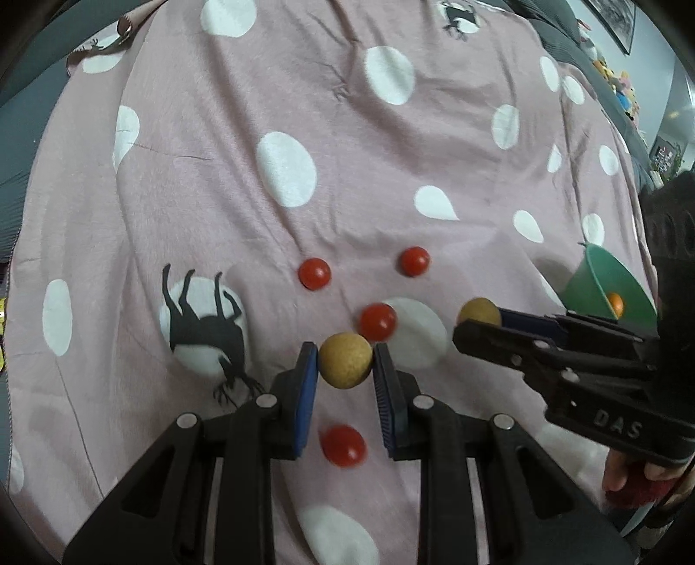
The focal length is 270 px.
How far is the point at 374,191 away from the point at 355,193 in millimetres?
27

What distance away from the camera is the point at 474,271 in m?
0.270

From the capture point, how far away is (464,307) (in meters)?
0.133

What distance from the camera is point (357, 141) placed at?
0.261 meters

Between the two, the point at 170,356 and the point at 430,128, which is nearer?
the point at 170,356

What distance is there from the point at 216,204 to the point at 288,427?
7.19 inches

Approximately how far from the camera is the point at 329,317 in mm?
221

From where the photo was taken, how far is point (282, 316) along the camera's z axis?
0.182m

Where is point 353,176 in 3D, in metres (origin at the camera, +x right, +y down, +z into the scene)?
(0.006, -0.112, 0.261)

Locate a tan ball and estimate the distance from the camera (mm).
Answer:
(345,360), 105 mm

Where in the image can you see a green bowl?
[598, 277]

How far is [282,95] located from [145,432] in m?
0.301

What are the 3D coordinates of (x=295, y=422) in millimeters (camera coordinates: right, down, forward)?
(-16, 42, 72)

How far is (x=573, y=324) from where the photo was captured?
0.114 m

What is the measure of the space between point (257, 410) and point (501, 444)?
2.84 inches

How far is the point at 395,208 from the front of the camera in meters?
0.280

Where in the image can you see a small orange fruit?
(615, 303)

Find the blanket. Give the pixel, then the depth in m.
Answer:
[347,174], 0.257 m

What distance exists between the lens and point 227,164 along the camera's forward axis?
192 mm

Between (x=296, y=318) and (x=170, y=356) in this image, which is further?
(x=296, y=318)

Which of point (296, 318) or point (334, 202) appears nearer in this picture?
point (296, 318)
